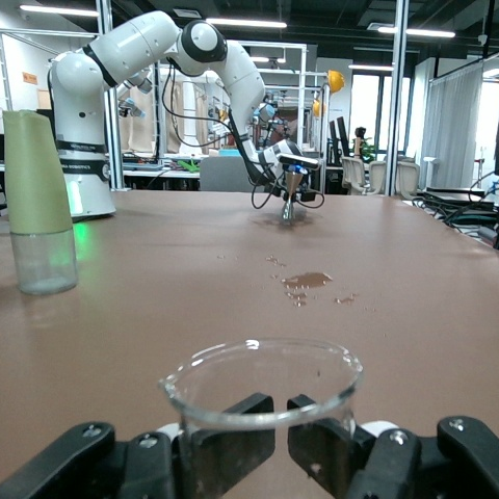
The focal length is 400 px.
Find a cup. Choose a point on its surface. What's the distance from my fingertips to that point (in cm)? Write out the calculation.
Where the fingertips would meet: at (283, 397), depth ≈ 16.4 cm
Cup: at (262, 405), depth ≈ 13.8 cm
Ahead = object depth − fingertip depth = 13.8 − 16.4 = -2.6 cm
Right of the fingertips ≈ -0.6 cm
Down from the fingertips ≈ -0.6 cm
Straight-line distance = √(ahead² + right² + down²) = √((-2.6)² + (-0.6)² + (-0.6)²) = 2.7 cm
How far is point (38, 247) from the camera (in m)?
0.53
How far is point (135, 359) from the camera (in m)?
0.40
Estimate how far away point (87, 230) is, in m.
0.93
